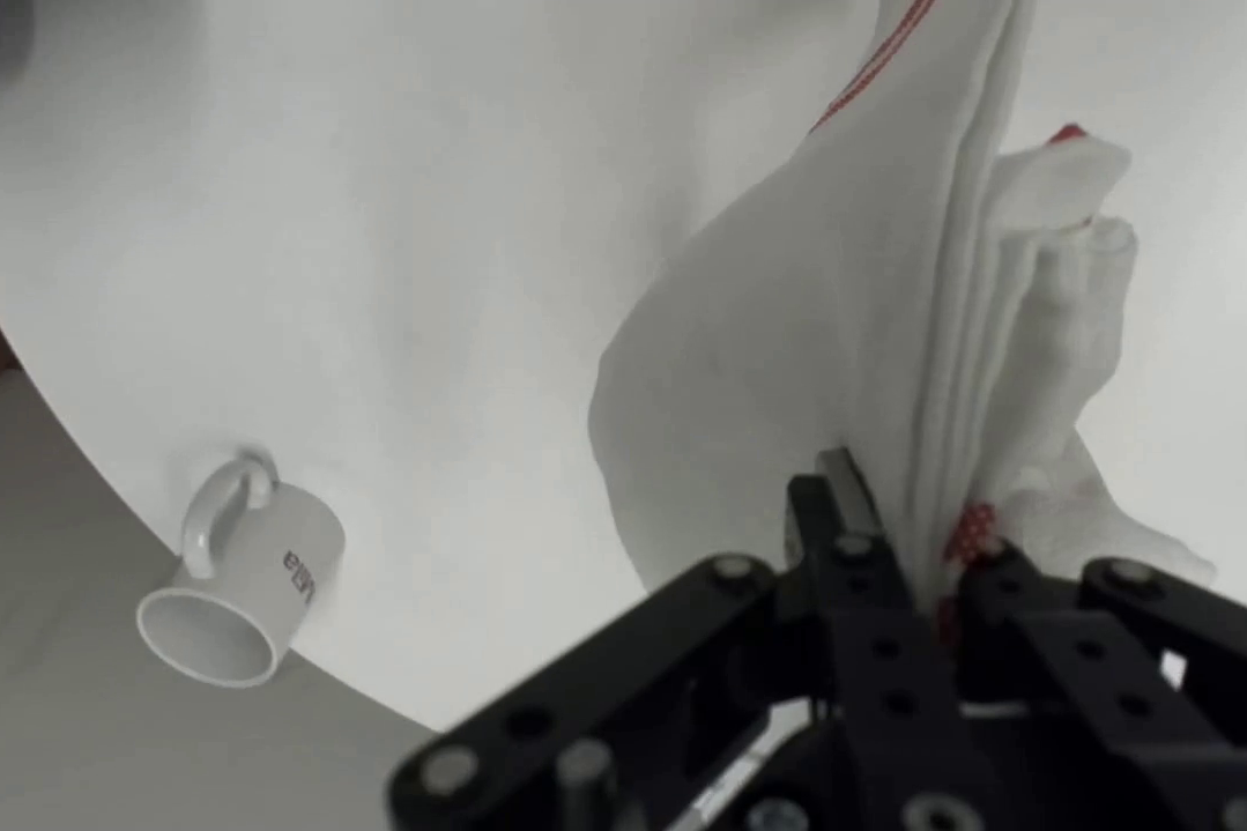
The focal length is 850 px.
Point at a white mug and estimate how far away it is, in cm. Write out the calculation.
Location: (274, 561)
Opposite edges: (182, 542), (307, 614)
Size in pixels = sqrt((307 - 182)^2 + (614 - 542)^2) = 144 px
Real size ≈ 8.4 cm
Distance = focal length * real size / size in pixels = 850 * 8.4 / 144 = 49.6 cm
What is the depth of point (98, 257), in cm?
47.0
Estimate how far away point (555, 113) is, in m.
0.397
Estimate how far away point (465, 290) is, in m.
0.456
